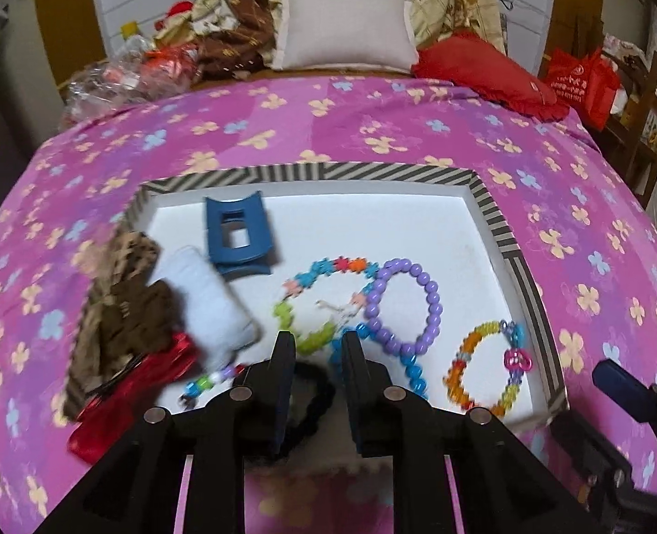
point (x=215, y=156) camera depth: 11.3 inches
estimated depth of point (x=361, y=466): 5.4 inches
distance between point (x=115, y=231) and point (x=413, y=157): 12.5 inches
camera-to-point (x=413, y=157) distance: 12.1 inches
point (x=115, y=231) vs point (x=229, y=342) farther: point (x=115, y=231)
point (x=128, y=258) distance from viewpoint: 7.0 inches
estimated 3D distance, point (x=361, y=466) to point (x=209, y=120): 18.5 inches
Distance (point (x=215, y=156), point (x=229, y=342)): 8.9 inches
